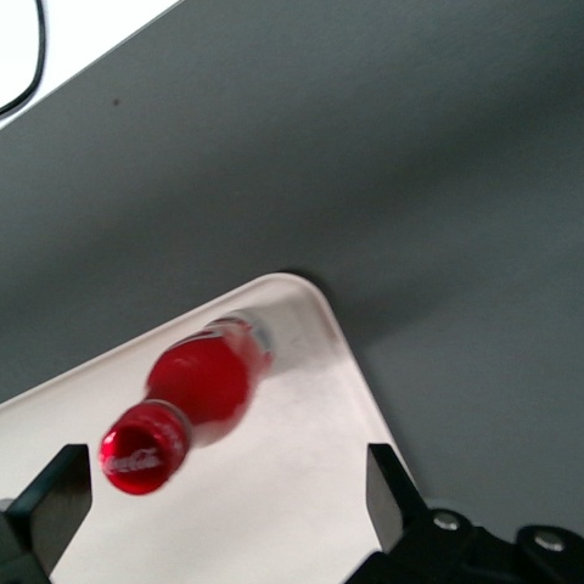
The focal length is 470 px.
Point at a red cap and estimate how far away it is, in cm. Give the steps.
Pixel: (145, 447)
Edge pixels: (112, 483), (176, 412)
Apparent size = sqrt((176 - 112)^2 + (483 - 412)^2) = 96 px
Real size: about 3.1 cm
Distance = focal length * real size / apparent size = 470 * 3.1 / 96 = 15.2 cm
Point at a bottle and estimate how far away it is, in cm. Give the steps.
Pixel: (202, 382)
Edge pixels: (151, 368), (220, 437)
Apparent size = sqrt((220 - 151)^2 + (437 - 368)^2) = 98 px
Real size: about 4.2 cm
Distance = focal length * real size / apparent size = 470 * 4.2 / 98 = 20.1 cm
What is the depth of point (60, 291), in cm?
34.6
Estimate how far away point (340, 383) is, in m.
0.325
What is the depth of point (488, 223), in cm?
30.4
